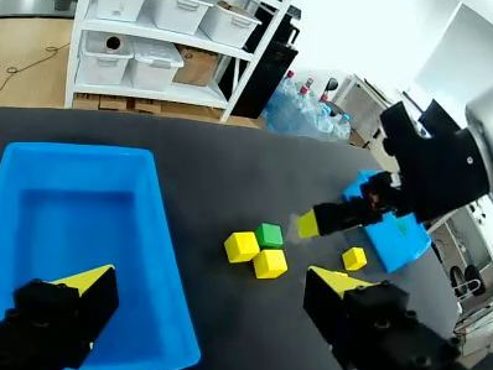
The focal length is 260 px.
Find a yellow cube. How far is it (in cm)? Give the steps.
Position in the image: (240, 244)
Edges: (225, 250), (257, 243)
Size in pixels = √((257 − 225)² + (250 − 243)²) = 33 px
True size ≈ 4.1 cm
Distance from the camera = focal length × true size ÷ size in pixels = 260 × 4.1 ÷ 33 = 32.3 cm
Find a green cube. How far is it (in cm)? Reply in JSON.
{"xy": [268, 234], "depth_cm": 34.2}
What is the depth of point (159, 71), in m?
1.420
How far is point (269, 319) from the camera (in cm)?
28.6
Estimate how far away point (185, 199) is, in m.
0.363
